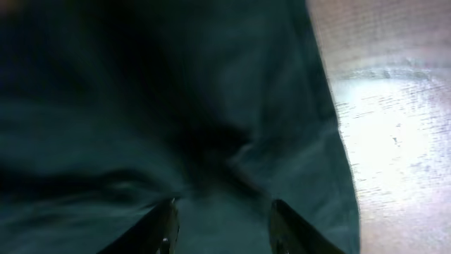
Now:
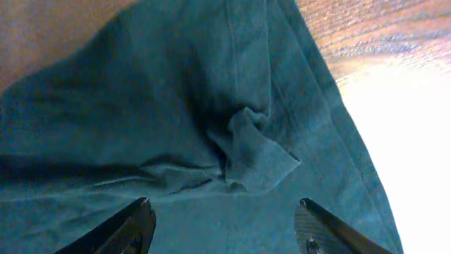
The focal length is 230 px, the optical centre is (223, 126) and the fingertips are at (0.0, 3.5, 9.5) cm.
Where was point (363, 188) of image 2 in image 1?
[339, 206]
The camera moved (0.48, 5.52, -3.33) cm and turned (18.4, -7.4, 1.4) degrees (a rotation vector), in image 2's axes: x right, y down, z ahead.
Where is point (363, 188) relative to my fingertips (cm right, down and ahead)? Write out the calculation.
In image 1: (339, 206)
Lens distortion: small
With the camera's turn undone = (339, 206) rotated by (-18.4, 7.4, -1.4) degrees = (412, 312)
Parallax in y = 312 − 188 = 124 px
Pixels from centre = 312 − 126 = 186 px
Depth = (focal length × move down − pixels from centre × move ahead) / parallax = (230 × 5.52 − 186 × (-3.33)) / 124 = (1269.6 − (-619.38)) / 124 = 1888.98 / 124 = 15.2 cm
Right of the camera = (x − centre x) × depth / focal length = (363 − 223) × 15.2 / 230 = 9.3 cm
Down from the camera = (y − centre y) × depth / focal length = (188 − 126) × 15.2 / 230 = 4.1 cm
Offset = (right, down, depth) − fingertips = (9.3, 4.1, 15.2) − (0.0, 3.5, 9.5) = (9.3, 0.6, 5.7) cm
Between the fingers? no
